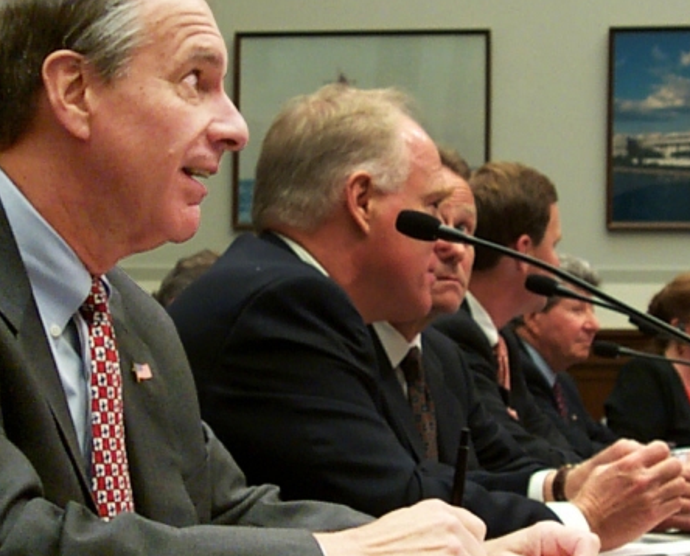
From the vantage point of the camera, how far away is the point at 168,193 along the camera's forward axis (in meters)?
3.18

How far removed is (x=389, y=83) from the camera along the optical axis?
52.8 feet

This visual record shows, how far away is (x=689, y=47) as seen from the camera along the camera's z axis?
51.8 feet

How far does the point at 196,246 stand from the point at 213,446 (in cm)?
1282

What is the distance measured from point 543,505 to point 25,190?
1.58 m

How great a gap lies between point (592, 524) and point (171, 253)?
12.0 m

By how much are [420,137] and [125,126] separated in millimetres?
2104

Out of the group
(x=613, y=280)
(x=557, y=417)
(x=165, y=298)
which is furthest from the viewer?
(x=613, y=280)

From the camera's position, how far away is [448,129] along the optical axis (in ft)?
52.5

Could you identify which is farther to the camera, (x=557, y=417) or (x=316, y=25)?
(x=316, y=25)

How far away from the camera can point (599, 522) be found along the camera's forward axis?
4.38 metres

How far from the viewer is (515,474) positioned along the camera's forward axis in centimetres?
532

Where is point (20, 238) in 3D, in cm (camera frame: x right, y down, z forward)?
(-38, -5, 303)

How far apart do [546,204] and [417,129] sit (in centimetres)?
318

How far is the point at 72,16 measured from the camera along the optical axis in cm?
312

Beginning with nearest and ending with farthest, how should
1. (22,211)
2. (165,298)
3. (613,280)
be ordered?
(22,211) < (165,298) < (613,280)

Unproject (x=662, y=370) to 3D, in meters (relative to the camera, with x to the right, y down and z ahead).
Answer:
(1.40, 0.41, 11.39)

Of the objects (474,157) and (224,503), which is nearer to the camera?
(224,503)

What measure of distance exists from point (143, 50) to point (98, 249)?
0.25m

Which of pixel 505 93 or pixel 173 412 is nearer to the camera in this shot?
pixel 173 412

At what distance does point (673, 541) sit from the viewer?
478 cm

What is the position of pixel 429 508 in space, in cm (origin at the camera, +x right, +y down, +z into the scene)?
(9, 26, 285)

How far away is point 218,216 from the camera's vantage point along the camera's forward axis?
53.7 ft
